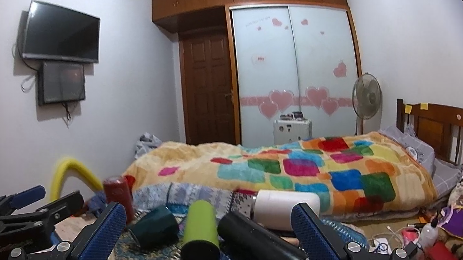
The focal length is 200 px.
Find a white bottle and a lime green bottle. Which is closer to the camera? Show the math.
White bottle: pixel (287, 205), depth ~ 34.8 cm
Lime green bottle: pixel (200, 234), depth ~ 29.9 cm
Compare the depths: 29.9 < 34.8
Answer: lime green bottle
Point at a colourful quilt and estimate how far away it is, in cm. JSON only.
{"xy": [293, 172], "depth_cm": 76.7}
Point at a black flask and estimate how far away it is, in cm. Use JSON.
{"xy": [266, 253], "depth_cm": 24.9}
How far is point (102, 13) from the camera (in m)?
1.342
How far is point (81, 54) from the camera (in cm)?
114.7
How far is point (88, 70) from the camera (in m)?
1.333
